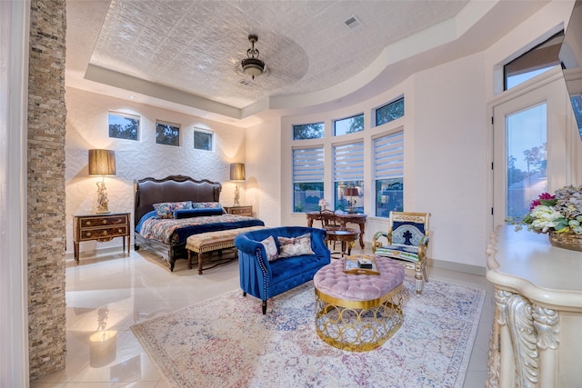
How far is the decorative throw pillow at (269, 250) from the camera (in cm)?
297.6
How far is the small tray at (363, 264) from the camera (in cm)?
251.4
